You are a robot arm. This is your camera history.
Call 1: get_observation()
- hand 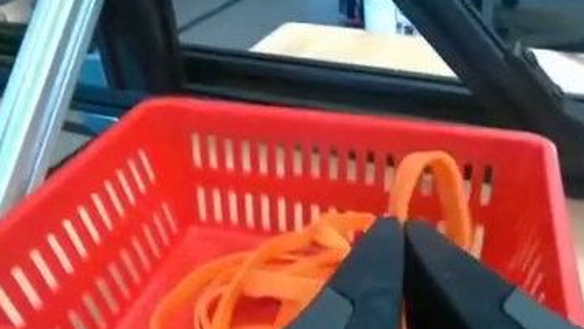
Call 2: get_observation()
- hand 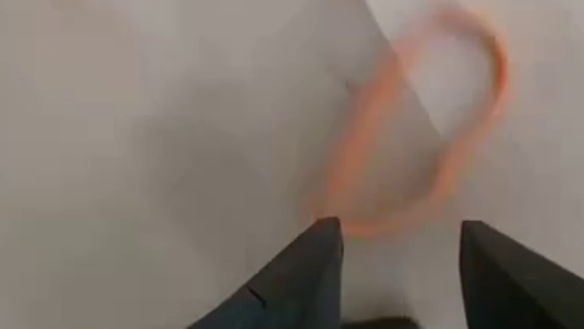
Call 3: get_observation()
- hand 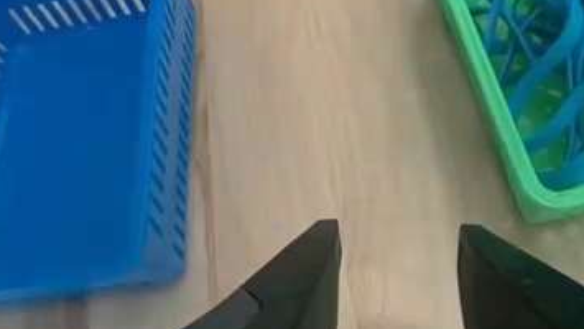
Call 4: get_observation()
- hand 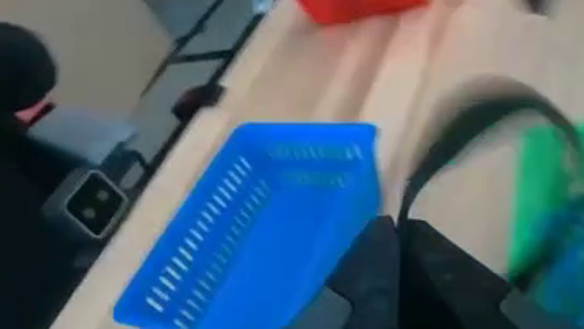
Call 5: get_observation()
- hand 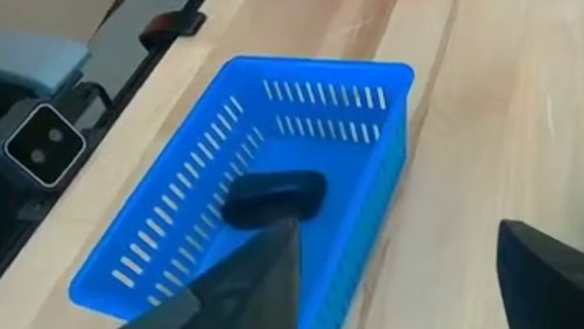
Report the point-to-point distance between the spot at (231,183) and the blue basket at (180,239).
43 millimeters
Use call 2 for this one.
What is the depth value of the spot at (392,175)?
157 millimeters
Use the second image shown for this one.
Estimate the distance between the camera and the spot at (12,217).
168 millimeters
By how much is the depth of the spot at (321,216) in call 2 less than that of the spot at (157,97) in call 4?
2285 millimeters
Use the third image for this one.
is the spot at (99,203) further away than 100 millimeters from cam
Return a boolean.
true
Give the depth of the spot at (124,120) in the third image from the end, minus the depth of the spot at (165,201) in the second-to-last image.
-227 millimeters
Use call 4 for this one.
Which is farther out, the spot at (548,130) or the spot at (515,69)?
the spot at (515,69)
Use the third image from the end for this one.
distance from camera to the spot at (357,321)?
175 millimeters
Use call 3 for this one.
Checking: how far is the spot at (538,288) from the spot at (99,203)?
181 millimeters
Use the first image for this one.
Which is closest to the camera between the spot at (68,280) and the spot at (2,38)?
the spot at (68,280)
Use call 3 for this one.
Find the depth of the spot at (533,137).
168 millimeters
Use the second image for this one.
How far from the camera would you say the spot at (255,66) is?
157 millimeters
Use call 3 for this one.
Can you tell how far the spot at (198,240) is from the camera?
202 millimeters
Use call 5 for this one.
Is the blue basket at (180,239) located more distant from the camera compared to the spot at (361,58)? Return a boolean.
false
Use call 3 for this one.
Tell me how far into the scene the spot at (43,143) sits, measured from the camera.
236 millimeters
